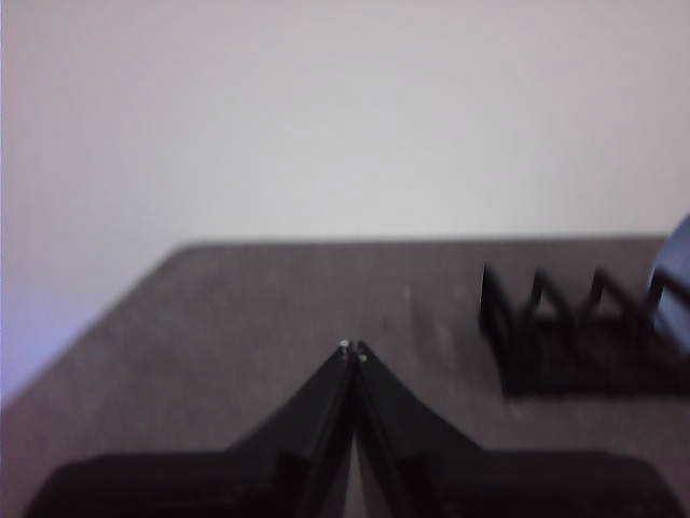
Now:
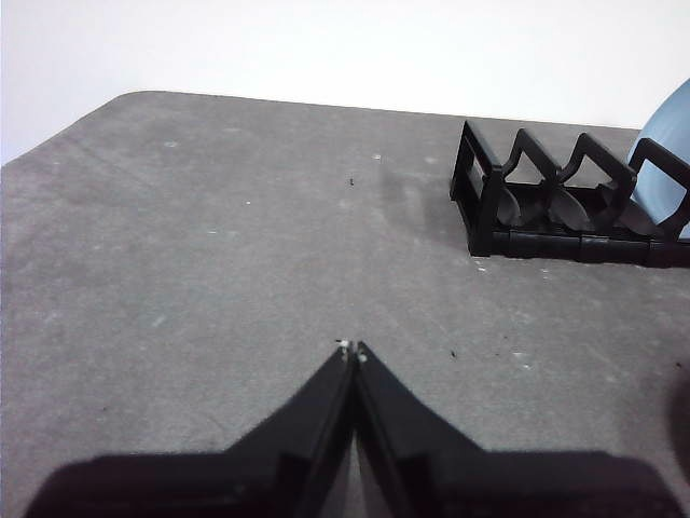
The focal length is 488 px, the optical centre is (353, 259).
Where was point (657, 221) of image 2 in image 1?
[684, 351]
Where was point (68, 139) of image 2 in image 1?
[131, 303]
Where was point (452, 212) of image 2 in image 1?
[482, 349]
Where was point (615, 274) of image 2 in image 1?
[649, 410]
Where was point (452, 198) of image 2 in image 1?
[481, 334]
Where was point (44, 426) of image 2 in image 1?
out of view
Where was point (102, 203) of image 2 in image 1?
[162, 367]
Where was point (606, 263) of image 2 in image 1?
[640, 398]
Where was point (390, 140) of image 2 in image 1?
[418, 274]
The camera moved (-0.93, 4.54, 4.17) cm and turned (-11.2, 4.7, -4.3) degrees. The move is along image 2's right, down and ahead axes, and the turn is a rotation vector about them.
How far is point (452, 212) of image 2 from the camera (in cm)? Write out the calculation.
In image 1: (482, 349)
Lens distortion: small
With the camera's turn undone = (482, 349) rotated by (11.2, -4.7, 4.3) degrees = (435, 260)
Disparity in y = 260 - 212 = 48 px
Pixels from centre = 260 - 259 = 1 px
Depth = (focal length * move down - pixels from centre * move ahead) / disparity = (488 * 4.54 - 1 * 4.17) / 48 = (2215.52 - 4.17) / 48 = 2211.35 / 48 = 46.1 cm
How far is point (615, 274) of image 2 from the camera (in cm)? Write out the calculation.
In image 1: (649, 410)
Lens distortion: small
With the camera's turn undone = (649, 410) rotated by (11.2, -4.7, 4.3) degrees = (578, 324)
Disparity in y = 324 - 274 = 50 px
Pixels from centre = 324 - 259 = 65 px
Depth = (focal length * move down - pixels from centre * move ahead) / disparity = (488 * 4.54 - 65 * 4.17) / 50 = (2215.52 - 271.05) / 50 = 1944.47 / 50 = 38.9 cm
